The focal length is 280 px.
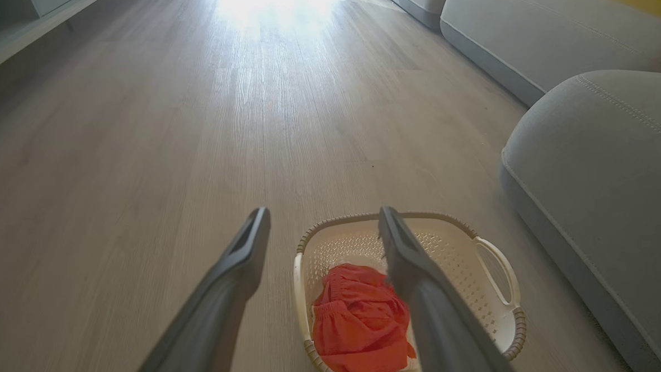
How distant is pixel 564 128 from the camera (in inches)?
19.21

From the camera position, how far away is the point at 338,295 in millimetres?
449

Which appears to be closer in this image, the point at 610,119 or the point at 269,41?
the point at 610,119

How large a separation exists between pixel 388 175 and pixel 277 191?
30.4cm

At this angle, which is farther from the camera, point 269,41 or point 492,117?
point 269,41

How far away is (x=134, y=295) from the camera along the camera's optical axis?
494mm

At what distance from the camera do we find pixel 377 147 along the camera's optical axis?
835 mm

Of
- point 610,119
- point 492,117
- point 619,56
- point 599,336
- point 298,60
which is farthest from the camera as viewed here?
point 298,60

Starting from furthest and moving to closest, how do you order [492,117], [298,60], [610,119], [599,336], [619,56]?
1. [298,60]
2. [492,117]
3. [619,56]
4. [599,336]
5. [610,119]

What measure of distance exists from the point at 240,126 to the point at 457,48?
1289mm

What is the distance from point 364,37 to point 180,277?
1.475 meters

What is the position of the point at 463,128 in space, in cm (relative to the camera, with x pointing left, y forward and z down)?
(-46.0, 94.1, -19.8)

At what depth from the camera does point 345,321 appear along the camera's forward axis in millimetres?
407

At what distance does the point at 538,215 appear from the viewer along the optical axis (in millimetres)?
561

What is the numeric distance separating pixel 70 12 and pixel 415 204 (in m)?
1.491

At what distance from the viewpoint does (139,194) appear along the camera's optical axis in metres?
0.654

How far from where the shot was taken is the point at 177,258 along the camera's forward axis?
0.548m

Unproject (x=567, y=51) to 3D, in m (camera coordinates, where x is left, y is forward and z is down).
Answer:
(-0.767, 0.844, -0.436)

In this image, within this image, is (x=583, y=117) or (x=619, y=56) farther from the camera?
(x=619, y=56)

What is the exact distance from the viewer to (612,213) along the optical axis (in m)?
0.418

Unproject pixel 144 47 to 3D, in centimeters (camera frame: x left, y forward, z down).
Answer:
(85.4, 122.6, -63.7)

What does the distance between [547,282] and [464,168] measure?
356mm

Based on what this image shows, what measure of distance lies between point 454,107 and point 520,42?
0.351 metres
